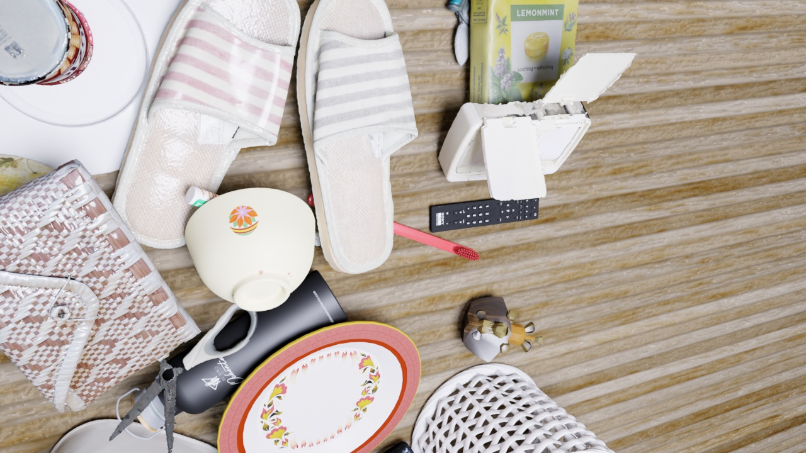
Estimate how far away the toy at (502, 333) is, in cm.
68.0
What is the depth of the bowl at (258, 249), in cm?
51.8
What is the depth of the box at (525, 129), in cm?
55.7
